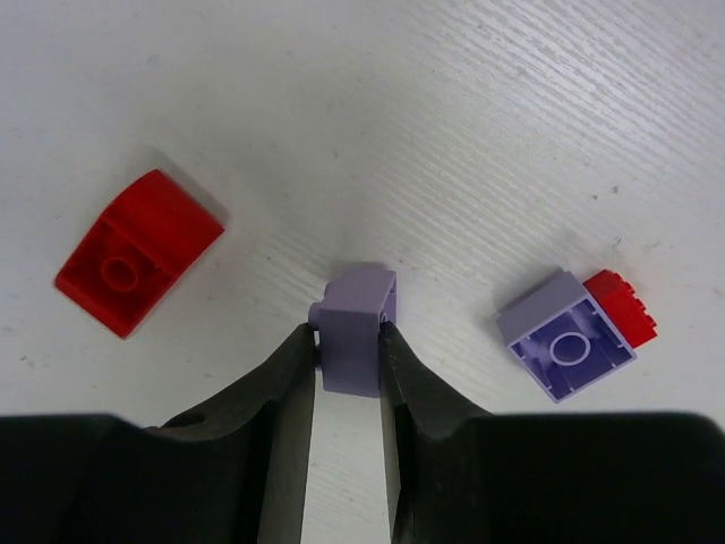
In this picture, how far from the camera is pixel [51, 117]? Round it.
It's 6 inches away.

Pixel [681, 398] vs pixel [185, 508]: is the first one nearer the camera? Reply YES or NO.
NO

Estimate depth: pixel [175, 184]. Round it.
Approximately 6 inches.

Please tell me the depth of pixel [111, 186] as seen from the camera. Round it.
Roughly 6 inches from the viewpoint.

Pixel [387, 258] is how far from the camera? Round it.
Around 7 inches.

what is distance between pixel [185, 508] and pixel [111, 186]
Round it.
It comes to 6 inches.

